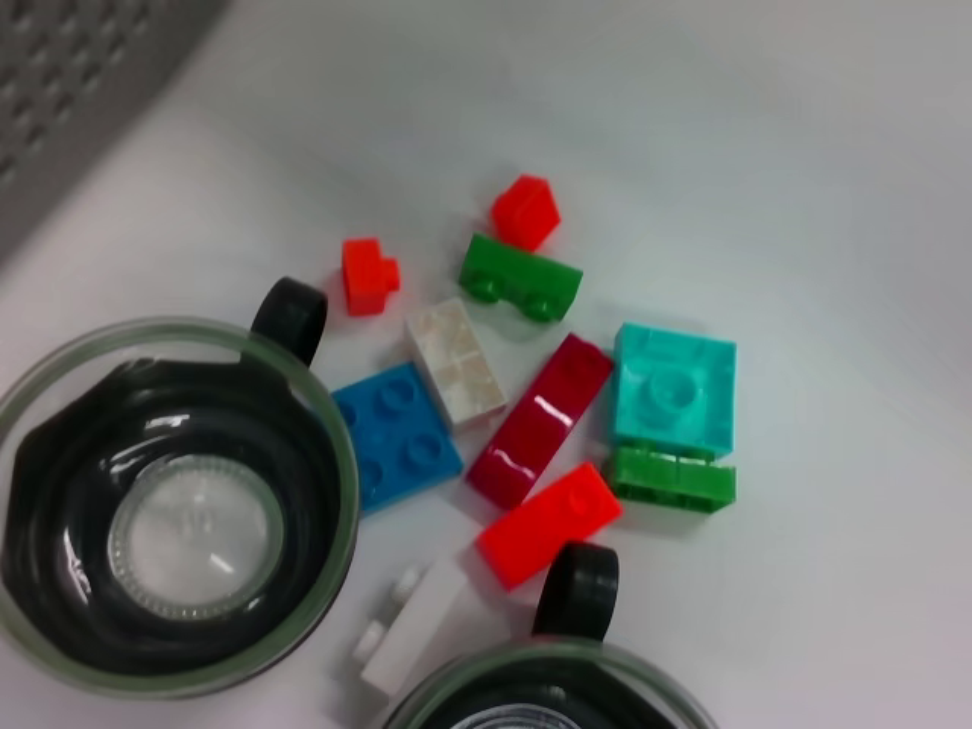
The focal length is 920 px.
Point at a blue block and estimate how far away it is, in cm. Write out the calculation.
Pixel: (406, 454)
Endpoints: (367, 379), (415, 491)
Span in the image = √((415 - 367)² + (491 - 379)²) = 122 px
Real span ≈ 3.1 cm
Distance from the camera = focal length · real span / span in the image = 920 · 3.1 / 122 = 23.4 cm
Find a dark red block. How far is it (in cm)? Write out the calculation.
Pixel: (571, 378)
Endpoints: (487, 497), (593, 345)
Span in the image = √((593 - 487)² + (497 - 345)²) = 185 px
Real span ≈ 4.9 cm
Distance from the camera = focal length · real span / span in the image = 920 · 4.9 / 185 = 24.4 cm
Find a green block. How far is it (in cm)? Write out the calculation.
Pixel: (538, 284)
Endpoints: (463, 261), (572, 300)
Span in the image = √((572 - 463)² + (300 - 261)²) = 116 px
Real span ≈ 3.1 cm
Distance from the camera = focal length · real span / span in the image = 920 · 3.1 / 116 = 24.6 cm
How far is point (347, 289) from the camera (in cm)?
24.4
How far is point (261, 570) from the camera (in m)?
0.220
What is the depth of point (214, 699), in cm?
21.3
